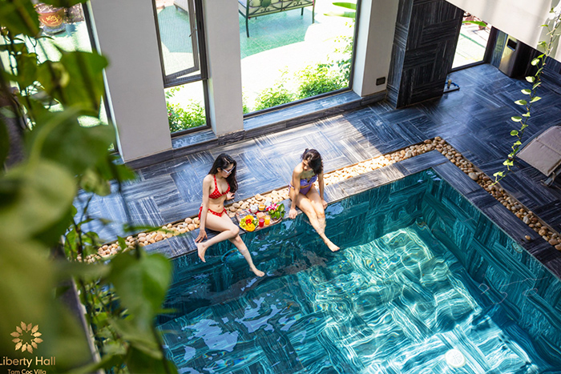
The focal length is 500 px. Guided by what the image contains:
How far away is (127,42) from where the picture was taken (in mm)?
5031

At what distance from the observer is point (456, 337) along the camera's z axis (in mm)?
4781

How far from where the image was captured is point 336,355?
15.3ft

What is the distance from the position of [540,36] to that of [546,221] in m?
2.04

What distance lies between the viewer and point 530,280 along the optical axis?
198 inches

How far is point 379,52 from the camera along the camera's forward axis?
22.0 feet

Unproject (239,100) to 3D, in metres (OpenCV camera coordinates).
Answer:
(-0.51, -1.06, 6.10)

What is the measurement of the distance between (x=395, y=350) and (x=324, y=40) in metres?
4.05

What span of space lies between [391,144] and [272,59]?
6.23ft

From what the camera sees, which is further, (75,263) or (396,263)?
(396,263)

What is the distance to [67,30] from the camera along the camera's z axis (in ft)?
16.2

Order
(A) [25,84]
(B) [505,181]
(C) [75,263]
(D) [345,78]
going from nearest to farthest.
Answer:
(C) [75,263]
(A) [25,84]
(B) [505,181]
(D) [345,78]

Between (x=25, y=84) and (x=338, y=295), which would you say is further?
(x=338, y=295)

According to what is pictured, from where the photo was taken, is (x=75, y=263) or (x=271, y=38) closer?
(x=75, y=263)

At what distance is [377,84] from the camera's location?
7055mm

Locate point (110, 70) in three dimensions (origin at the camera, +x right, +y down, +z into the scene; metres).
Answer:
(-1.76, -1.20, 5.14)

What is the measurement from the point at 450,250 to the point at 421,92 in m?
2.56

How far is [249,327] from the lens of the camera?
4.83 metres

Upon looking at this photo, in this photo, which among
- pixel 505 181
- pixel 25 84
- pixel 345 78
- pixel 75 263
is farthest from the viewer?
pixel 345 78

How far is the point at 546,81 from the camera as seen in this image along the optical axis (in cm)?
770

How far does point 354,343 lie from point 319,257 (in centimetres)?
108

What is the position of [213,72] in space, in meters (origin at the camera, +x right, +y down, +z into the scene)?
(-0.77, -1.32, 5.72)

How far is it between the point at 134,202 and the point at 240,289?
1.57m
